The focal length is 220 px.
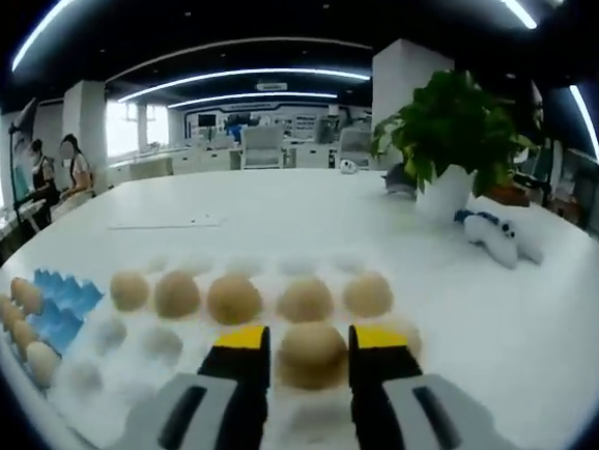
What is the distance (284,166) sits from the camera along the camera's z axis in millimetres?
2597

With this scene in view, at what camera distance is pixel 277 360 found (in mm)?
112

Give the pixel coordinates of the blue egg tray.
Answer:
[56,317]

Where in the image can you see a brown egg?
(309, 355)

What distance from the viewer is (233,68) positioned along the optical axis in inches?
147.52

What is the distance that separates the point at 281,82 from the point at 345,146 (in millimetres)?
4250

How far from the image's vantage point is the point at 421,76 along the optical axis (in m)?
2.12

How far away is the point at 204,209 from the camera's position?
0.45 m

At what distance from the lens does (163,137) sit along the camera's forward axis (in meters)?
5.06

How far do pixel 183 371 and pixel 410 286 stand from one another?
0.23m

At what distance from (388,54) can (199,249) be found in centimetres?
366.8

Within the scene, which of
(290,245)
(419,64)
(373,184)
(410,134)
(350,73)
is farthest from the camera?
(350,73)

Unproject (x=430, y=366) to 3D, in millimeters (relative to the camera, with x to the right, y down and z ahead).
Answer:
(101, 111, 120)

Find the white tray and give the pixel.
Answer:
(131,368)

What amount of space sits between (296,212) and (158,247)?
0.27 meters

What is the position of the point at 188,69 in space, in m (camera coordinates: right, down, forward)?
(-2.464, -3.343, 3.359)

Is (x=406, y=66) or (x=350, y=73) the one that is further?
(x=350, y=73)

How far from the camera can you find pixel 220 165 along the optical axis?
7.687 feet

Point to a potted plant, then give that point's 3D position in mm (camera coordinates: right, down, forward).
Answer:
(447, 136), at (259, -158, 296)

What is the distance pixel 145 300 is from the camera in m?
0.14

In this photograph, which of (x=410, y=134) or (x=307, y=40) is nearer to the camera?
(x=410, y=134)
